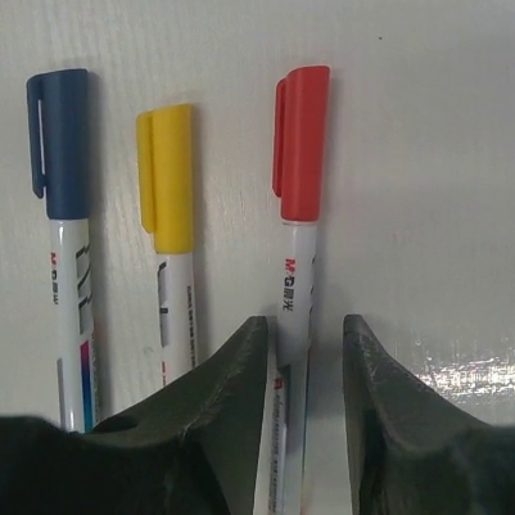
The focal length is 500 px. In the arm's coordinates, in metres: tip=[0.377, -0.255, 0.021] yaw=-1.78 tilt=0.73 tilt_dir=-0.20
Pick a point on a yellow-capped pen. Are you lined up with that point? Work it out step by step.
Yellow-capped pen: pixel (168, 186)
Going straight down, the gripper lands at: (305, 325)
Error right in the picture ~ -0.036 m
Error up in the picture ~ 0.041 m
Picture right, in the arm's axes = (cos(yaw), sin(yaw)) = (cos(-1.78), sin(-1.78)) = (-0.208, -0.978)
Picture up, in the arm's axes = (-sin(yaw), cos(yaw)) = (0.978, -0.208)
Move = error right * picture right + error up * picture up = -0.036 * (-0.208, -0.978) + 0.041 * (0.978, -0.208) = (0.048, 0.027) m
Target = tip + move = (0.377, -0.255) + (0.048, 0.027) = (0.425, -0.228) m
Distance to move = sqrt(0.048**2 + 0.027**2) = 0.055 m
Lined up (within 0.02 m)? 0.055 >= 0.02, so no
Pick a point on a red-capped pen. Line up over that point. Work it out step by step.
Red-capped pen: pixel (298, 251)
Going straight down, the gripper lands at: (305, 325)
Error right in the picture ~ -0.002 m
Error up in the picture ~ 0.023 m
Picture right, in the arm's axes = (cos(yaw), sin(yaw)) = (cos(-1.78), sin(-1.78)) = (-0.208, -0.978)
Picture up, in the arm's axes = (-sin(yaw), cos(yaw)) = (0.978, -0.208)
Move = error right * picture right + error up * picture up = -0.002 * (-0.208, -0.978) + 0.023 * (0.978, -0.208) = (0.023, -0.003) m
Target = tip + move = (0.377, -0.255) + (0.023, -0.003) = (0.400, -0.258) m
Distance to move = sqrt(0.023**2 + (-0.003)**2) = 0.023 m
Lined up already (within 0.02 m)? 0.023 >= 0.02, so no
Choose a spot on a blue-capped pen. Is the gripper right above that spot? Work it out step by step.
Blue-capped pen: pixel (67, 186)
Going straight down, the gripper lands at: (305, 325)
Error right in the picture ~ -0.065 m
Error up in the picture ~ 0.040 m
Picture right, in the arm's axes = (cos(yaw), sin(yaw)) = (cos(-1.78), sin(-1.78)) = (-0.208, -0.978)
Picture up, in the arm's axes = (-sin(yaw), cos(yaw)) = (0.978, -0.208)
Move = error right * picture right + error up * picture up = -0.065 * (-0.208, -0.978) + 0.040 * (0.978, -0.208) = (0.053, 0.055) m
Target = tip + move = (0.377, -0.255) + (0.053, 0.055) = (0.430, -0.200) m
Distance to move = sqrt(0.053**2 + 0.055**2) = 0.076 m
Lined up (within 0.02 m)? 0.076 >= 0.02, so no
